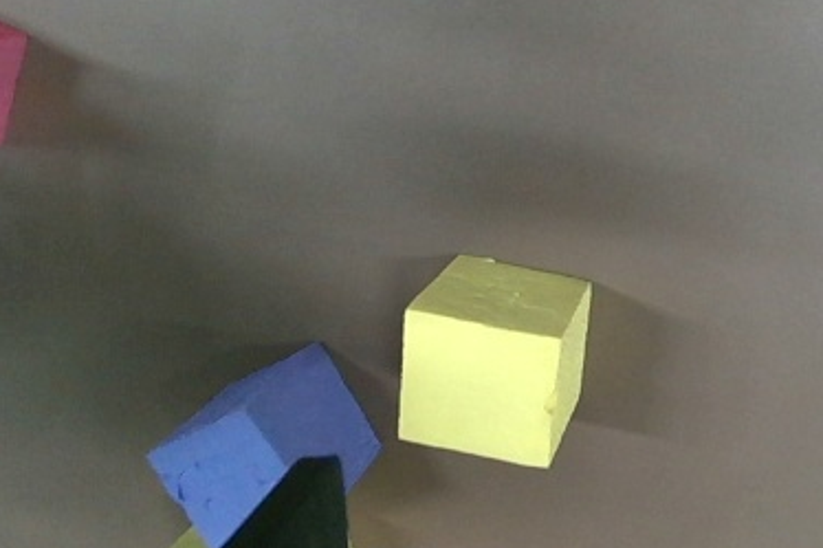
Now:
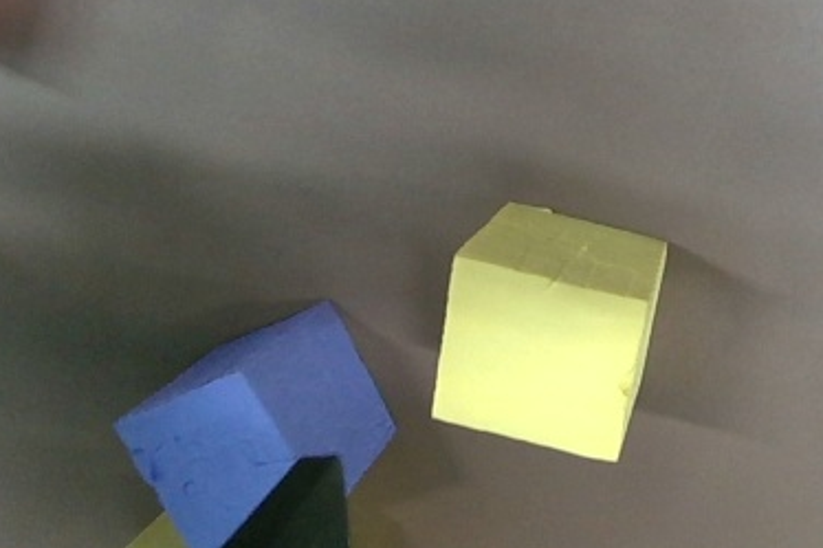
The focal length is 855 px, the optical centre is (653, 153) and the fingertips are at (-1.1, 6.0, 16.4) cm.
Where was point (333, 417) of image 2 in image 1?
[325, 440]
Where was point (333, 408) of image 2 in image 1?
[325, 433]
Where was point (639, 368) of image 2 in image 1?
[568, 389]
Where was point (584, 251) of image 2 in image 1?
[516, 297]
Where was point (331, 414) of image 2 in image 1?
[323, 438]
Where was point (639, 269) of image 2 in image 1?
[559, 310]
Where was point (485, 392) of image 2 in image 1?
[438, 417]
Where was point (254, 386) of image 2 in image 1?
[257, 418]
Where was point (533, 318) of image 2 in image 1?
[471, 356]
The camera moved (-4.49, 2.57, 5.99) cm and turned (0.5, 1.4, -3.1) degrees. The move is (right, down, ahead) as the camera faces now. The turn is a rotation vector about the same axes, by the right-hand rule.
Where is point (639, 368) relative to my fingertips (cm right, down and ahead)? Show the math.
Match in image 1: (568, 389)
Lens distortion: small
Without the rotation = (568, 389) rotated by (-0.5, -1.4, 3.1) degrees = (534, 392)
Parallax in x = 534 - 639 = -105 px
Pixels from centre = 534 - 653 = -119 px
Depth = (focal length * move right - pixels from centre * move ahead) / parallax = (855 * (-4.49) - (-119) * 5.99) / (-105) = (-3838.95 - (-712.81)) / (-105) = -3126.14 / (-105) = 29.8 cm
Right of the camera = (x - centre x) * depth / focal length = (639 - 653) * 29.8 / 855 = -0.5 cm
Down from the camera = (y - centre y) * depth / focal length = (368 - 153) * 29.8 / 855 = 7.5 cm
Offset = (right, down, depth) - fingertips = (-0.5, 7.5, 29.8) - (-1.1, 6.0, 16.4) = (0.6, 1.5, 13.4) cm
Between the fingers? no
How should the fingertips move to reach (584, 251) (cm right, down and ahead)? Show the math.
Match in image 1: (516, 297)
Lens distortion: small
Without the rotation = (516, 297) rotated by (-0.5, -1.4, 3.1) degrees = (486, 297)
Parallax in x = 486 - 584 = -98 px
Pixels from centre = 486 - 653 = -167 px
Depth = (focal length * move right - pixels from centre * move ahead) / parallax = (855 * (-4.49) - (-167) * 5.99) / (-98) = (-3838.95 - (-1000.33)) / (-98) = -2838.62 / (-98) = 29.0 cm
Right of the camera = (x - centre x) * depth / focal length = (584 - 653) * 29.0 / 855 = -2.3 cm
Down from the camera = (y - centre y) * depth / focal length = (251 - 153) * 29.0 / 855 = 3.3 cm
Offset = (right, down, depth) - fingertips = (-2.3, 3.3, 29.0) - (-1.1, 6.0, 16.4) = (-1.2, -2.7, 12.6) cm
Between the fingers? no
